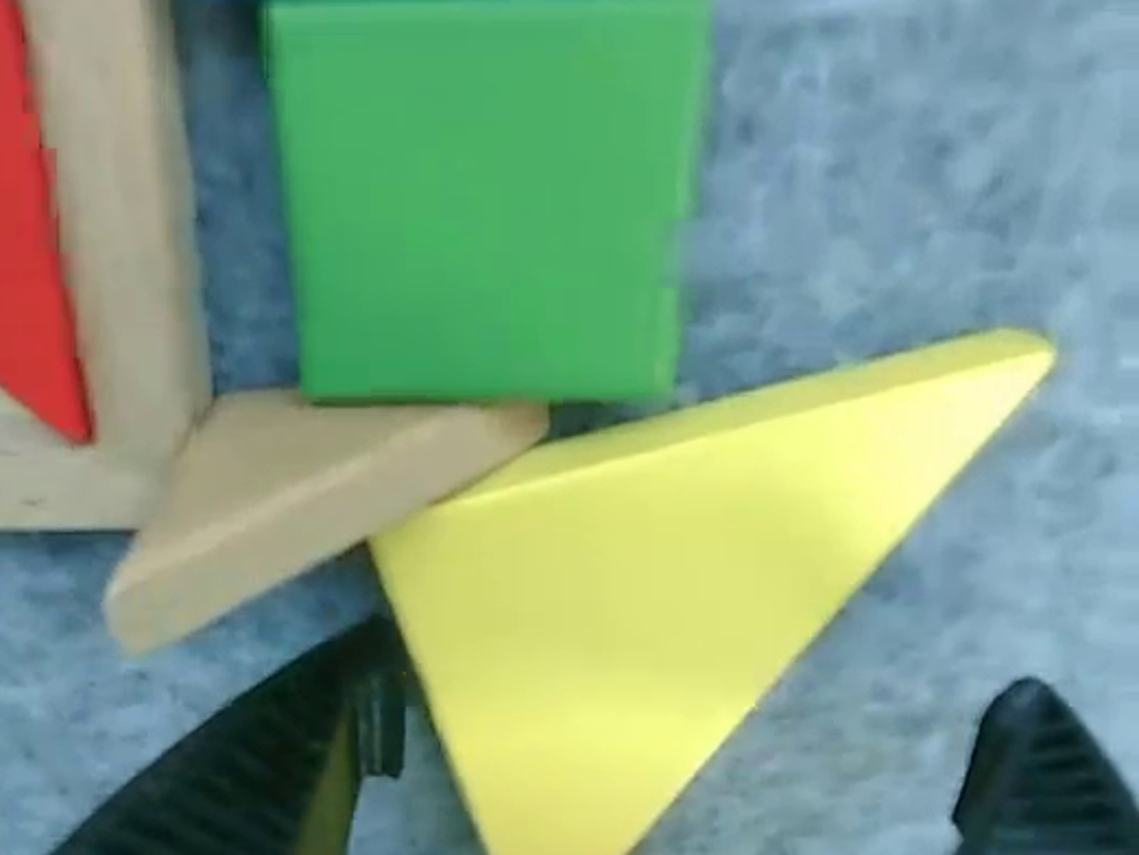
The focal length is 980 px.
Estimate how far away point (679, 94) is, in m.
0.080
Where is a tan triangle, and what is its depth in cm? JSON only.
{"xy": [282, 483], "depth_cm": 8.4}
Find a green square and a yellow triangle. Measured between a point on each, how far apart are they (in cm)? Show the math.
Green square: pixel (492, 147), depth: about 8.2 cm
Yellow triangle: pixel (618, 592), depth: about 9.9 cm
Gap across the image: about 4.1 cm
Depth gap = 9.9 - 8.2 = 1.7 cm
Distance = sqrt(gap across the image^2 + depth gap^2) = sqrt(4.1^2 + 1.7^2) = 4.4 cm
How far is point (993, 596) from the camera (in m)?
0.115
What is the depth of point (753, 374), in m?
0.102
